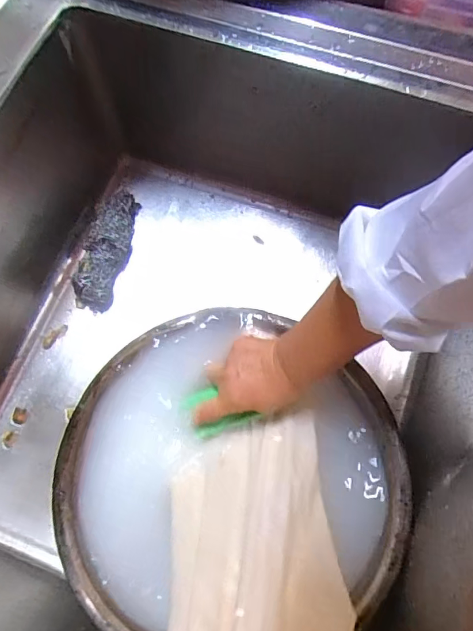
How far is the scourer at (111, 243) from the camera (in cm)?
63.7
